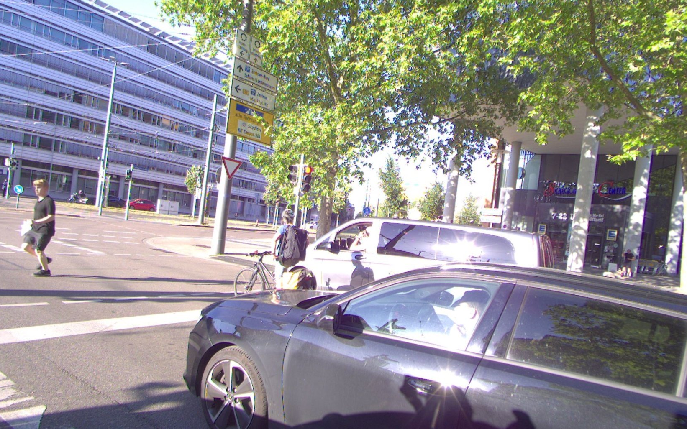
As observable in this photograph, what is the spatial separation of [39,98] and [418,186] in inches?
1861

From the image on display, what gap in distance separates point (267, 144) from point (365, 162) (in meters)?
3.84

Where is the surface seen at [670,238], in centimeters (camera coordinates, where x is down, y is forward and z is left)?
(177, 3129, -2522)

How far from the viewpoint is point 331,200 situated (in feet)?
58.7

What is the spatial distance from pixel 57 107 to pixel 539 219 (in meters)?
57.4

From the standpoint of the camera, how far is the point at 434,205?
45507 millimetres

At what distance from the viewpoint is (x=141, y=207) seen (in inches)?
2056

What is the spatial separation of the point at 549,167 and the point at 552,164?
45 cm

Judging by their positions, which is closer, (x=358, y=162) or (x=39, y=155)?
(x=358, y=162)

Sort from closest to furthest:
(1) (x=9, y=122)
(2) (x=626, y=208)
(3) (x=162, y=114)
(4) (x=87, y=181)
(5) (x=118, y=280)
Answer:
1. (5) (x=118, y=280)
2. (2) (x=626, y=208)
3. (1) (x=9, y=122)
4. (4) (x=87, y=181)
5. (3) (x=162, y=114)

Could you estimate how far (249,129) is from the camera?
1525 centimetres

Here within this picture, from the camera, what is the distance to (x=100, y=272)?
8.81 m

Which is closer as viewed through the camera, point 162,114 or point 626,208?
point 626,208

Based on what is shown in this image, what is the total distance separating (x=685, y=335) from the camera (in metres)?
1.70

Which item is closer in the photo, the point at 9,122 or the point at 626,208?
the point at 626,208

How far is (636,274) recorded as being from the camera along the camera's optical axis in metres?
26.7

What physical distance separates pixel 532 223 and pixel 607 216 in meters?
8.82

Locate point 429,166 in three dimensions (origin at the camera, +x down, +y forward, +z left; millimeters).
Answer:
(-2092, 18880, -3922)

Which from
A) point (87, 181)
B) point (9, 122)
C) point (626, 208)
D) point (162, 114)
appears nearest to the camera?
point (626, 208)

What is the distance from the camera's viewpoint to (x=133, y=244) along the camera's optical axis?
15.3 m

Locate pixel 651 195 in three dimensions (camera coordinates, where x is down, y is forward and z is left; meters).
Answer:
(-1.43, 33.02, -25.00)

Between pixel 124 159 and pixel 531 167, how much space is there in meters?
53.5

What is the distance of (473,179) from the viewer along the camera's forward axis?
19910 millimetres
